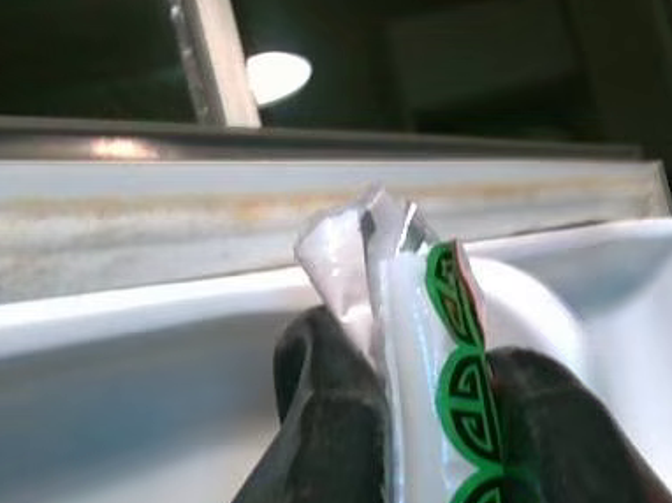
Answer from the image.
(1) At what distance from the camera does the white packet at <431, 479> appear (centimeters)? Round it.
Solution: 7 cm
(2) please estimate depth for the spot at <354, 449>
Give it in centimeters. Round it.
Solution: 7 cm
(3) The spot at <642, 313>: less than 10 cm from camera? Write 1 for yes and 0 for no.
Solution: 0
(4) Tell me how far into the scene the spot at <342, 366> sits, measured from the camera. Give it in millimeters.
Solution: 79 mm
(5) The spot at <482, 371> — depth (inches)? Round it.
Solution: 3 in
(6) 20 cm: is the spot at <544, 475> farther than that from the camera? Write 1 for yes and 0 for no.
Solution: 0
